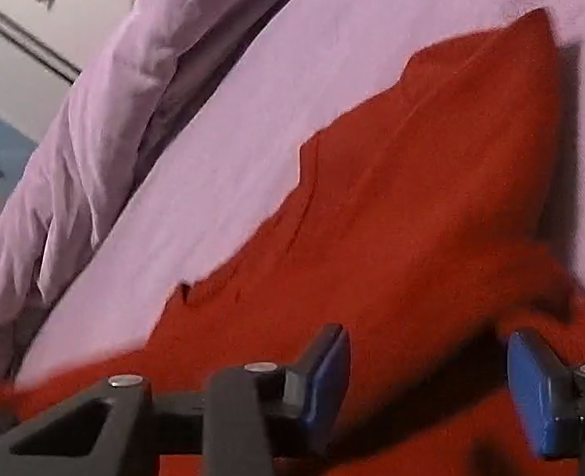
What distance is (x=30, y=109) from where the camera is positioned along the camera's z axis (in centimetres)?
247.4

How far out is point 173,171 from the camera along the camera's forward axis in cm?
80.1

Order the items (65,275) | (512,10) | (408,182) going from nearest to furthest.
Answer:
(408,182), (512,10), (65,275)

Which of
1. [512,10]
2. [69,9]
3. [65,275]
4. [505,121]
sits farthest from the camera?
[69,9]

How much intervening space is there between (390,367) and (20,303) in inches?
45.10

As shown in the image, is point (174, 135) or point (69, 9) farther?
point (69, 9)

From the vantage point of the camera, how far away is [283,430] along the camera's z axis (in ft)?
0.32

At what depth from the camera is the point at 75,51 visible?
7.478ft

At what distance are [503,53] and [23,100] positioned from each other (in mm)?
2588

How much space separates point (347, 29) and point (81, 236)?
0.72m

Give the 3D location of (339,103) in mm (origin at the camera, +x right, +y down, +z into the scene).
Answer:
(32, -96, 431)

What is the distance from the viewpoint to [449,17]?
35.0 centimetres

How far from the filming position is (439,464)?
0.15 m

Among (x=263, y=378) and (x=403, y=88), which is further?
(x=403, y=88)

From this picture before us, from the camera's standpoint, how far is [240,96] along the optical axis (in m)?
0.70

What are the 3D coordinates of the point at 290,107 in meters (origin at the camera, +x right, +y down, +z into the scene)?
(-0.003, -0.111, 0.520)

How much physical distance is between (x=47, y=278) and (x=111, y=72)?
429 mm

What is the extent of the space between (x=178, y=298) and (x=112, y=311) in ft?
0.93

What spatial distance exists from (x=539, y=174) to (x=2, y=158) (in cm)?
259.8

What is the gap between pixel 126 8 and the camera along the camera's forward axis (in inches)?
84.79

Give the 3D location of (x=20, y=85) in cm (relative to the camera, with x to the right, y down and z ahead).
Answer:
(-118.9, -61.1, 238.8)

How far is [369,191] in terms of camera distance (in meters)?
0.28

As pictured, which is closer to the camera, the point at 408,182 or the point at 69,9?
the point at 408,182
